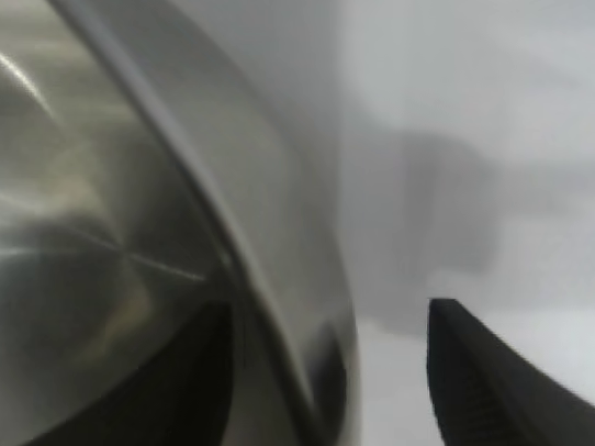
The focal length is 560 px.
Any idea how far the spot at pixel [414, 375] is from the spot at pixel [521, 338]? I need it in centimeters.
Roughly 3.2 cm in a straight line.

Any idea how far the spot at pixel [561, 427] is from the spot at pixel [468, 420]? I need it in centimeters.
Roughly 2.5 cm in a straight line.

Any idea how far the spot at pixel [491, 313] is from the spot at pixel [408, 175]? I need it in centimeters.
Roughly 4.3 cm in a straight line.

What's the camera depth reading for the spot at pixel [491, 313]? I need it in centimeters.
It's 15.2 cm away.

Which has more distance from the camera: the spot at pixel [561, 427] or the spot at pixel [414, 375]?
The spot at pixel [414, 375] is further away.

